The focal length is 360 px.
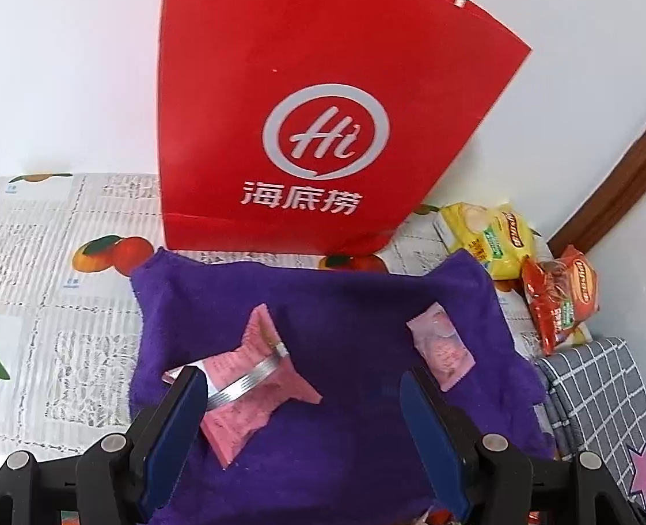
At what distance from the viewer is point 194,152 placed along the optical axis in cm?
22.4

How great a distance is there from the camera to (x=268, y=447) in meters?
0.229

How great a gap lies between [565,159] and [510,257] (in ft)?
0.707

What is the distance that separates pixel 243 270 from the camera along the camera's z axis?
283 mm

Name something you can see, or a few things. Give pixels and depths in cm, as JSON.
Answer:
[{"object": "whole red paper bag", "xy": [310, 111], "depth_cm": 20.9}, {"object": "purple towel", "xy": [356, 433], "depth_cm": 25.6}, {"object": "smaller pale pink sachet", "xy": [441, 354], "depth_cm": 31.3}, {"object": "pink packet", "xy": [252, 382], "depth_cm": 20.7}]

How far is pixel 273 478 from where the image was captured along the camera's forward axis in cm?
21.6

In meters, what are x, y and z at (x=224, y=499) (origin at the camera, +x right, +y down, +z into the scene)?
(-0.065, 0.158, 0.191)

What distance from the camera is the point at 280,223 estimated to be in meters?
0.303

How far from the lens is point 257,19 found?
0.150 metres

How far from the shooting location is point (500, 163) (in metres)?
0.444

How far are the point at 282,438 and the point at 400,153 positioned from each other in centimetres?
22.9

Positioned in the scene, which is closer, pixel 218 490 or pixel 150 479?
pixel 150 479

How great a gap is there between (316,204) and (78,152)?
27.8cm

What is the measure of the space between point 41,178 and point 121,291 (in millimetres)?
202

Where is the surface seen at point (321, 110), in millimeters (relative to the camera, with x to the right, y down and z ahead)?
(0, -96, 208)

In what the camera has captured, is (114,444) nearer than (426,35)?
Yes

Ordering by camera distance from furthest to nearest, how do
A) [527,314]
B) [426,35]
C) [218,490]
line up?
[527,314], [218,490], [426,35]

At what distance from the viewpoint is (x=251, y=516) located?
187 mm
